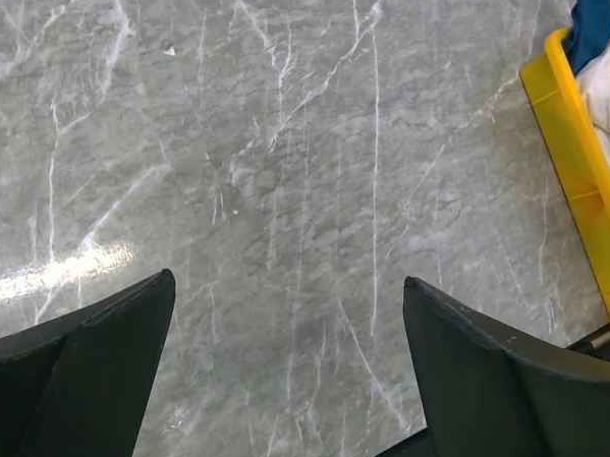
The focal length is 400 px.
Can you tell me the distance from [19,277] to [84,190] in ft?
0.266

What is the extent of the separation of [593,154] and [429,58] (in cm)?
20.8

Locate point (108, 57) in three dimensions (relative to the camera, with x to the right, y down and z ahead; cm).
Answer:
(-17.1, -14.9, 34.7)

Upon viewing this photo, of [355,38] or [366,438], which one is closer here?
[366,438]

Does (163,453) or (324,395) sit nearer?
(163,453)

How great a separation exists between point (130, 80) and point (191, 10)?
0.308 feet

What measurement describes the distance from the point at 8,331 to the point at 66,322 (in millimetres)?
261

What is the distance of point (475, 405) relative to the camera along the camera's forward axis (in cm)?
8.7

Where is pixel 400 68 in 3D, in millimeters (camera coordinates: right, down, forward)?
(106, -178, 445)

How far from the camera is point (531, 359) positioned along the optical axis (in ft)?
0.242

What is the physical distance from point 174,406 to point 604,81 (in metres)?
0.559

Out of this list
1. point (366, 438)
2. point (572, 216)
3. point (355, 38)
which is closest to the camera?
point (366, 438)

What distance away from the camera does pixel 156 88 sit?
35.6 centimetres

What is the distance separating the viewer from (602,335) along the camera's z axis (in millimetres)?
475

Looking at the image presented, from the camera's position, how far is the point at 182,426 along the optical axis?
0.317 meters

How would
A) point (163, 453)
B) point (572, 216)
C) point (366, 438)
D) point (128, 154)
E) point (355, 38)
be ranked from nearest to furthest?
point (163, 453), point (128, 154), point (366, 438), point (355, 38), point (572, 216)

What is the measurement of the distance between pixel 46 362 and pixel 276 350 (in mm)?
288

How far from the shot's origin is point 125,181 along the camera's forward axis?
33.4cm

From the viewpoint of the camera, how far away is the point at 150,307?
0.126 m

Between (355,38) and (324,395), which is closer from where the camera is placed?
(324,395)

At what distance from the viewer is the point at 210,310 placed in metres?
0.339

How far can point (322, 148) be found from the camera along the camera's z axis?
1.305 feet

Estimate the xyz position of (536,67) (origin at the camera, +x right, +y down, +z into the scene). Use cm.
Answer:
(27.6, -19.2, 47.5)
